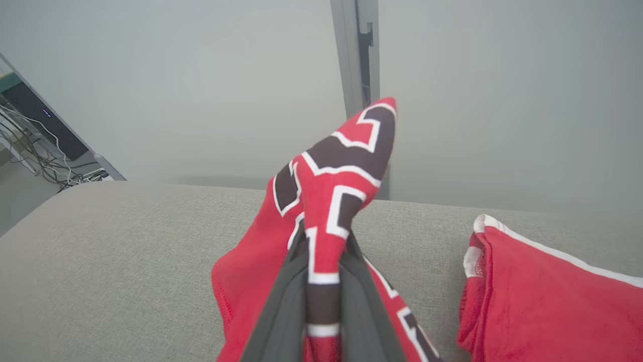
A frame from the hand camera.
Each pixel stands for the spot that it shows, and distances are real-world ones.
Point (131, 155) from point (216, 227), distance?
27.9 in
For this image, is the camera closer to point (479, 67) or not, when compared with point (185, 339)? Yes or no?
no
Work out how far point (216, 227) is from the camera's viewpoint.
13.2 in
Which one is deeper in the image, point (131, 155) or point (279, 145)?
point (131, 155)
